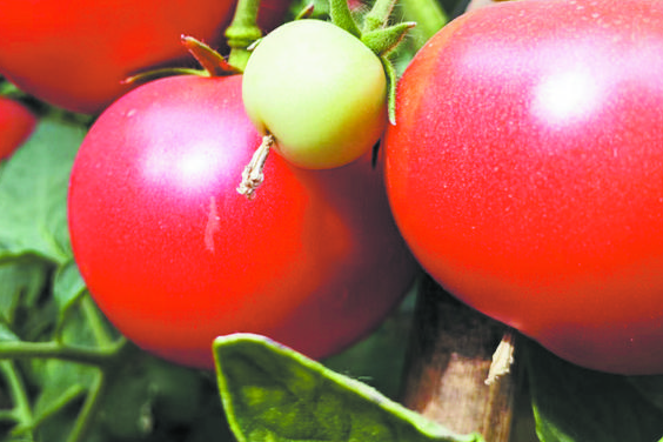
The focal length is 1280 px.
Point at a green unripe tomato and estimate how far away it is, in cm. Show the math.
Pixel: (316, 93)
Edges: (268, 34), (365, 152)
Apparent size = √((365 − 268)² + (152 − 34)²) = 153 px
Actual size ≈ 2.7 cm
Distance = focal length × actual size / apparent size = 1280 × 2.7 / 153 = 22.6 cm
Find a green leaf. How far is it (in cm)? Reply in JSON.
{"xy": [595, 441], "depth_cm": 25.7}
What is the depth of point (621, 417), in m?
0.27
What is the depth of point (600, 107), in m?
0.22
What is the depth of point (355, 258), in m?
0.26
